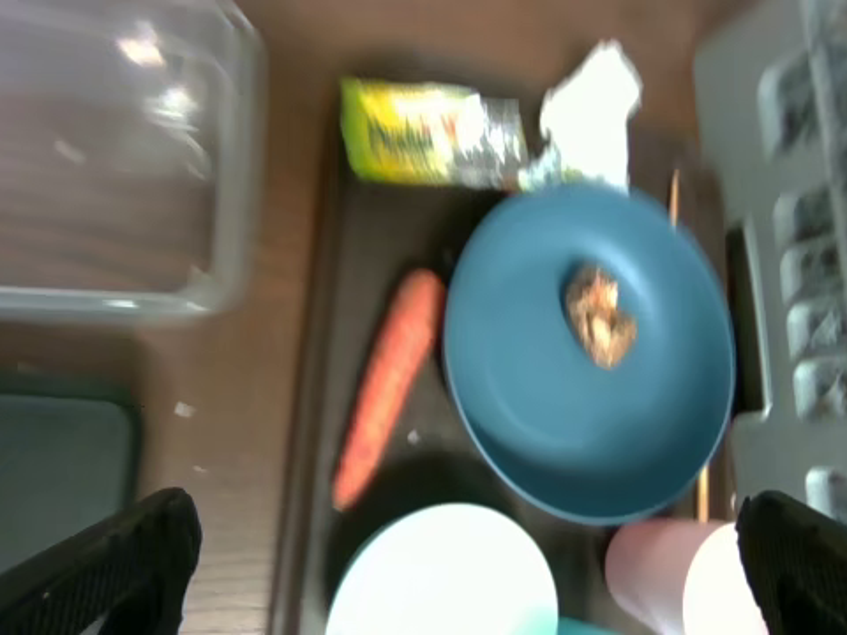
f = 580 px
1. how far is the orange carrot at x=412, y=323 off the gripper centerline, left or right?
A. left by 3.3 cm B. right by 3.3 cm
A
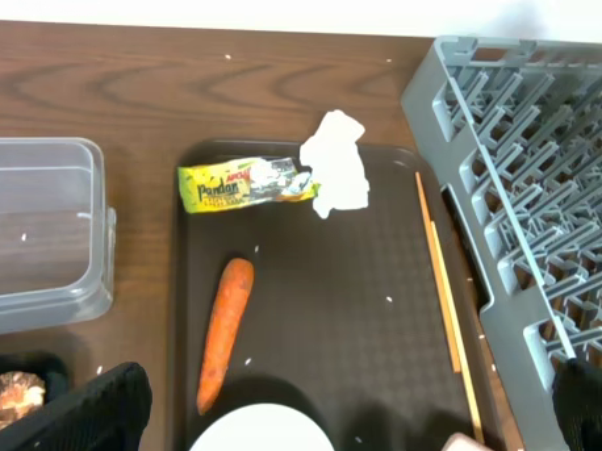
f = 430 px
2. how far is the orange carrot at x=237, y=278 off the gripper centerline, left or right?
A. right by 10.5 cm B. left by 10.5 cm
B
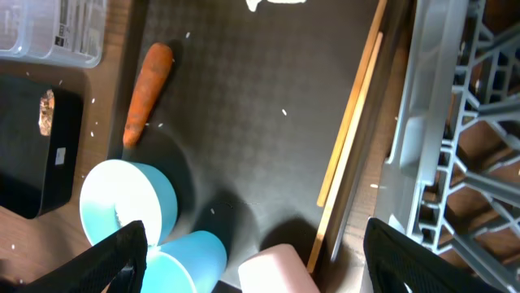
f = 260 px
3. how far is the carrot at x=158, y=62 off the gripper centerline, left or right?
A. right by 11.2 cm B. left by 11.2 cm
B
